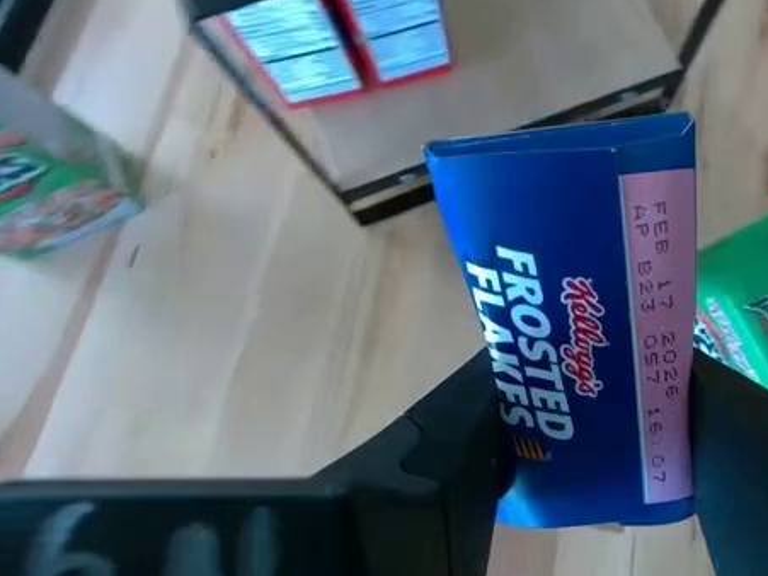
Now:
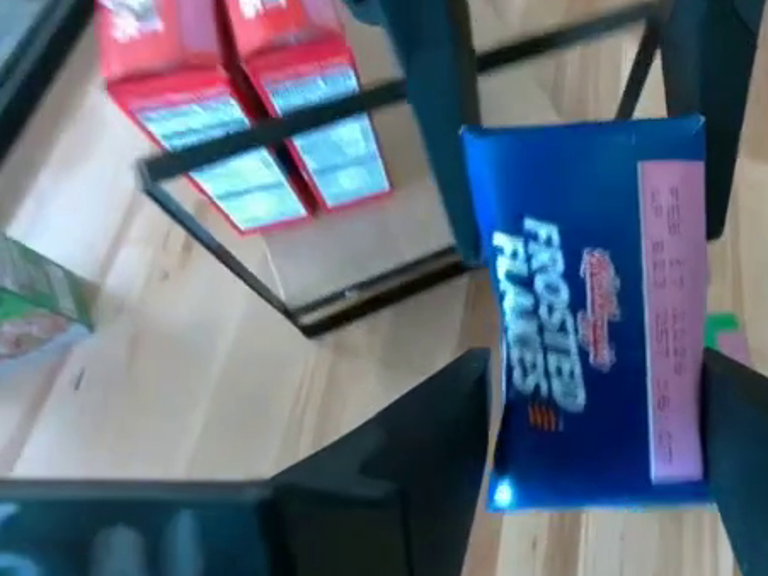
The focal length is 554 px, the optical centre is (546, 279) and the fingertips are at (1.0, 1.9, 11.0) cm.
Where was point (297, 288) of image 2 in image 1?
[349, 170]
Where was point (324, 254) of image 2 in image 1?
[376, 134]
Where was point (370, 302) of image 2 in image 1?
[425, 191]
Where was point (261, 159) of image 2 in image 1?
[310, 13]
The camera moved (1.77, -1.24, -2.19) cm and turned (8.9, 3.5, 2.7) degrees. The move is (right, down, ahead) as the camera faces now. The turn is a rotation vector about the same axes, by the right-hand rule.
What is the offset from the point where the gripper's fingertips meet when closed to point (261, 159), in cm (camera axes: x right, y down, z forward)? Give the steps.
Match in image 1: (310, 13)
Lens distortion: small
Corrected for the turn = (310, 13) rotated by (-8.9, -3.5, -2.7) degrees = (274, 118)
Shift in y = 118 - 159 = -41 px
Pixels from centre = 118 - 279 = -161 px
Depth = (focal length * move down - pixels from centre * move ahead) / shift = (554 * (-1.24) - (-161) * (-2.19)) / (-41) = (-686.96 - 352.59) / (-41) = -1039.55 / (-41) = 25.4 cm
Right of the camera = (x - centre x) * depth / focal length = (261 - 546) * 25.4 / 554 = -13.1 cm
Down from the camera = (y - centre y) * depth / focal length = (159 - 279) * 25.4 / 554 = -5.5 cm
Offset = (right, down, depth) - fingertips = (-13.1, -5.5, 25.4) - (1.0, 1.9, 11.0) = (-14.1, -7.4, 14.4) cm
Between the fingers? no
